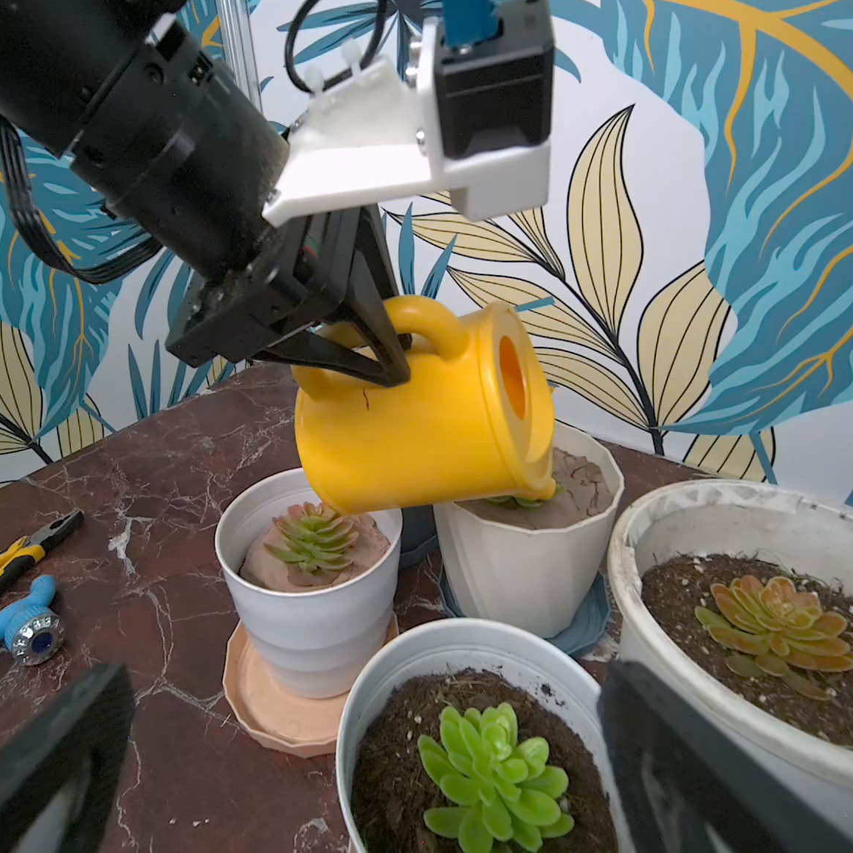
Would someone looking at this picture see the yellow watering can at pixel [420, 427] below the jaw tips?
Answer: No.
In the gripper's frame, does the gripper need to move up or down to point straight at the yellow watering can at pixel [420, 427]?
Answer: Shift down.
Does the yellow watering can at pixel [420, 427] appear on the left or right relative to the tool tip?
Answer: Confirmed: right.
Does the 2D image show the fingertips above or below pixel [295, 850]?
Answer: In the 2D image, the fingertips are above pixel [295, 850].
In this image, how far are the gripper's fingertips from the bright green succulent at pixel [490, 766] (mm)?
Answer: That's about 156 mm.
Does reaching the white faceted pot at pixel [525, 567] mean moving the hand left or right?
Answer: The white faceted pot at pixel [525, 567]? right.
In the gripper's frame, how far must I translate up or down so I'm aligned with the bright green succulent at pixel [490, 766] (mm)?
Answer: Move the gripper 133 mm down.
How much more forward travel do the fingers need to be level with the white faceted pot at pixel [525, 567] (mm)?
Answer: 187 mm from the fingertips.
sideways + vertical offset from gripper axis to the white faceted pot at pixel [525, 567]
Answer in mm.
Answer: Move 105 mm right and 149 mm down.
